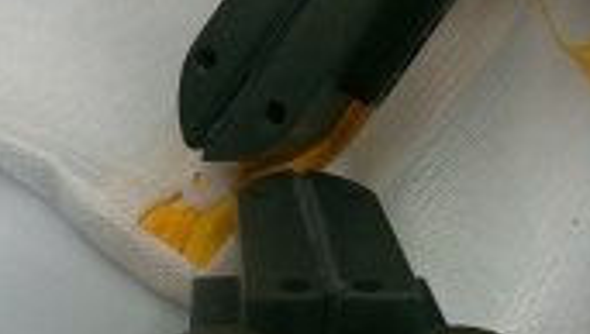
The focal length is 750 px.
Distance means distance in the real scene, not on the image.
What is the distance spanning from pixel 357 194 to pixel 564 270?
45 mm

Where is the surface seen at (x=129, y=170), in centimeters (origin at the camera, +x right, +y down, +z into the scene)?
(-2.7, 0.1, 12.0)

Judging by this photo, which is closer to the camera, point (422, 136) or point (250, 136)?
point (250, 136)

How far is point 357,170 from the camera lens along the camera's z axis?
0.12 metres

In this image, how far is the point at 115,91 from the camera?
12.9 cm

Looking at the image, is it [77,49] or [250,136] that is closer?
[250,136]

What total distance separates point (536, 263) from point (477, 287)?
1.1cm

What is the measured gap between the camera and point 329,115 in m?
0.11

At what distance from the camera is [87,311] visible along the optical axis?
0.11 m

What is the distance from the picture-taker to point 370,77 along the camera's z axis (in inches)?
4.10

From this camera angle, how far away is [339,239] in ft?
0.25

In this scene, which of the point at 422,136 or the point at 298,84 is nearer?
the point at 298,84

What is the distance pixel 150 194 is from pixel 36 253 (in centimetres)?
2.0

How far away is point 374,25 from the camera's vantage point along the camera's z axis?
10.0 cm

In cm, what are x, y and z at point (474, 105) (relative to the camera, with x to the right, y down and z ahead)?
(3.1, -1.0, 13.4)

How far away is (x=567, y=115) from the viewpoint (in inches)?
5.26

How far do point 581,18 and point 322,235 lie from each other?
92 millimetres

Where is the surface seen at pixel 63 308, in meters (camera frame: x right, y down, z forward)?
(-0.034, 0.021, 0.107)

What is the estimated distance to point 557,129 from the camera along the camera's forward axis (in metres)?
0.13

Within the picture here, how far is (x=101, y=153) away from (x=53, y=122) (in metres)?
0.01

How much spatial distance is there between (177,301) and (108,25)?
0.06 m
